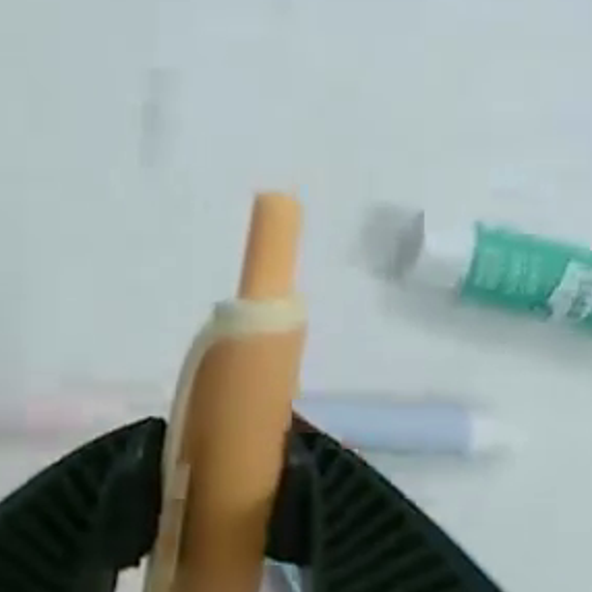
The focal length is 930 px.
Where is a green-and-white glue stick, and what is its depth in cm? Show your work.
Position in the image: (504, 268)
Edge pixels: (546, 319), (564, 242)
Size in pixels = sqrt((564 - 546)**2 + (319 - 242)**2) = 79 px
Actual size ~ 2.1 cm
Depth = focal length * actual size / size in pixels = 930 * 2.1 / 79 = 24.7 cm
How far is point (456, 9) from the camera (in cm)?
25.9
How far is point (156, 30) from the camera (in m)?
0.250
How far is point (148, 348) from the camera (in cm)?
24.3
